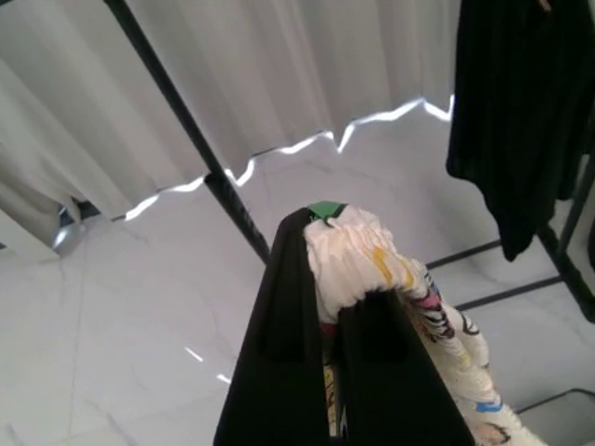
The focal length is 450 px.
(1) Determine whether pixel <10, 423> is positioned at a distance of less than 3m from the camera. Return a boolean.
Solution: True
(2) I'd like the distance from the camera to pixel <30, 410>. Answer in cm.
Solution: Approx. 145.9cm
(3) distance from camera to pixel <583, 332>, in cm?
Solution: Approx. 117.8cm
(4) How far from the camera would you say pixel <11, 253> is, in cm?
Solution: Approx. 186.8cm
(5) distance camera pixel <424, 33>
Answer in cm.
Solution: Approx. 149.3cm
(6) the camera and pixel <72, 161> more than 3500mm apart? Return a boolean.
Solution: False
